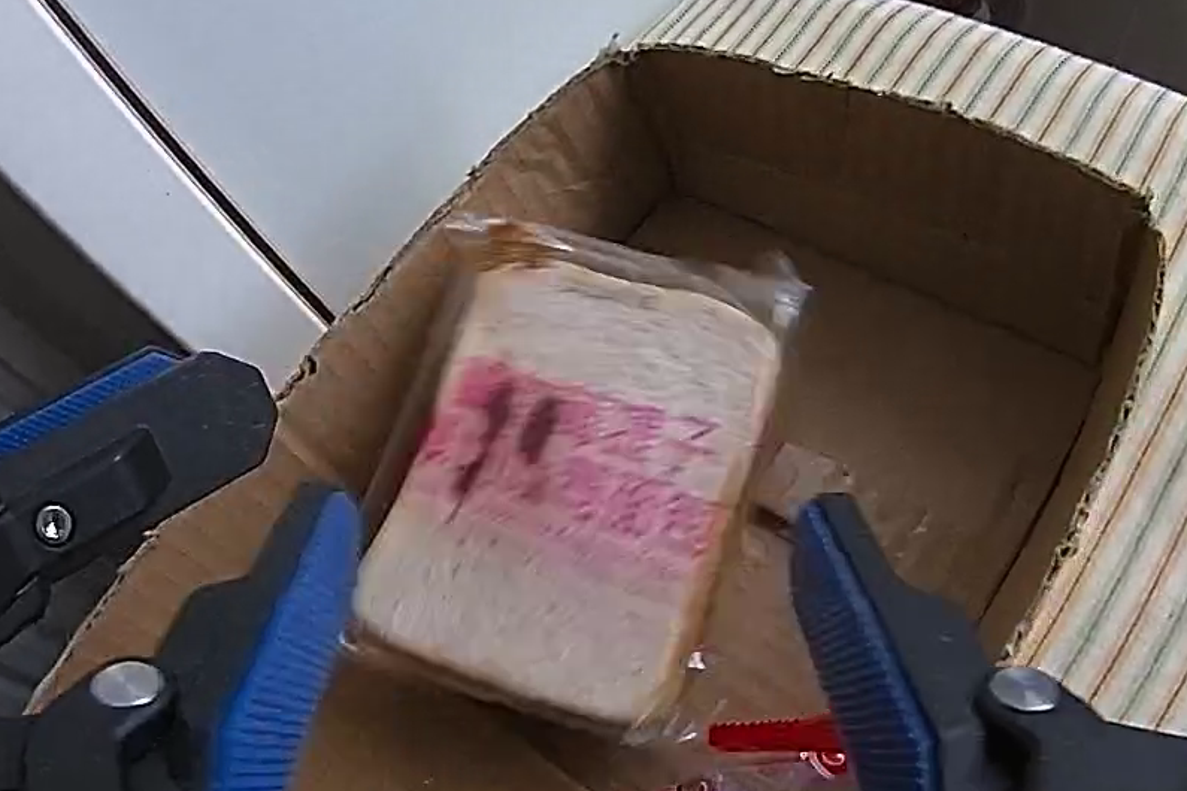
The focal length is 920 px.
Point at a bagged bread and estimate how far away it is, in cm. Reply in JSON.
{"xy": [547, 552], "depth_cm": 19.4}
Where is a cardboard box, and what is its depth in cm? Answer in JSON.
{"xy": [978, 317], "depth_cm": 23.4}
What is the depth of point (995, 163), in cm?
20.1
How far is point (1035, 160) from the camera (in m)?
0.19
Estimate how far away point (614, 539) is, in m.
0.19
